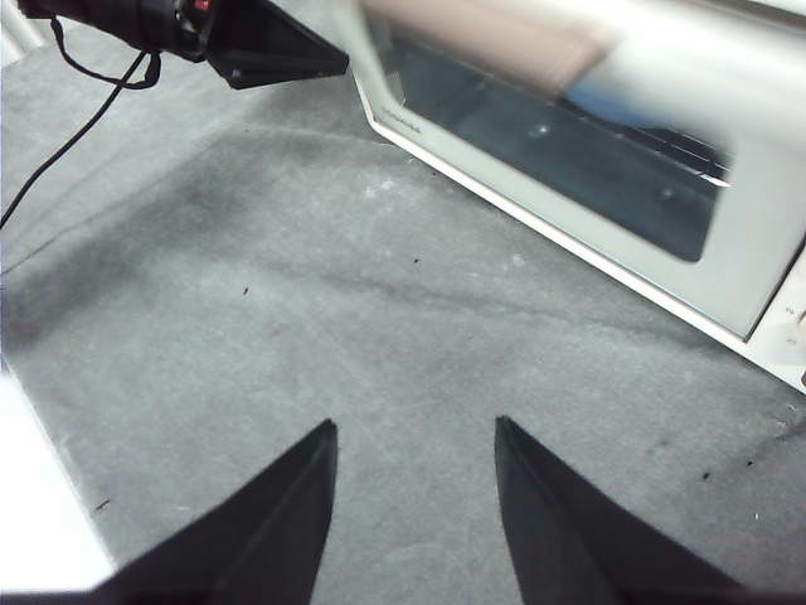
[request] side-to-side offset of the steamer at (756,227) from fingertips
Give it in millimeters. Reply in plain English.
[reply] Laterally, the steamer at (756,227) lies away from the gripper tips by 139 millimeters to the right.
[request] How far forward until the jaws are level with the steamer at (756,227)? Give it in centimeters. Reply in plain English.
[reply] The steamer at (756,227) lies ahead of the gripper tips, along the gripper axis, by 12.2 centimeters.
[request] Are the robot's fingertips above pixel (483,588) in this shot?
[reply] Yes.
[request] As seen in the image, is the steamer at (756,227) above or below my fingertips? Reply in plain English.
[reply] In the image, the steamer at (756,227) is above the fingertips.
